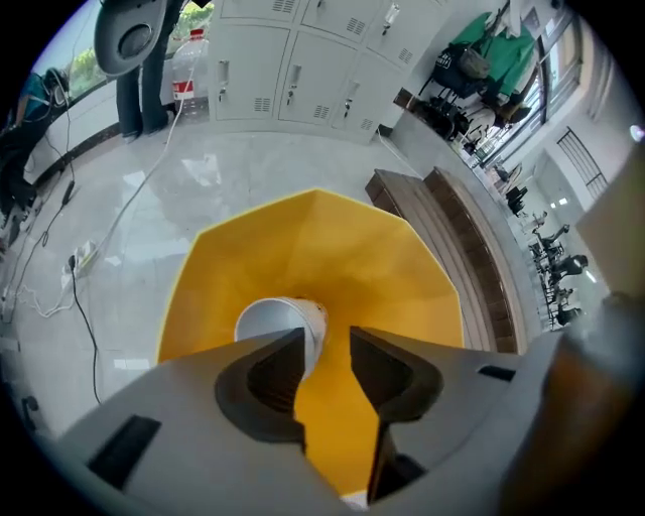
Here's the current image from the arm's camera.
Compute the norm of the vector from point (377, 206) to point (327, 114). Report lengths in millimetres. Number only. 580
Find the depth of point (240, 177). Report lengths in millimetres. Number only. 458
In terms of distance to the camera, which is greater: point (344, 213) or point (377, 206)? point (377, 206)
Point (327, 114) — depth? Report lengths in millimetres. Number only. 629
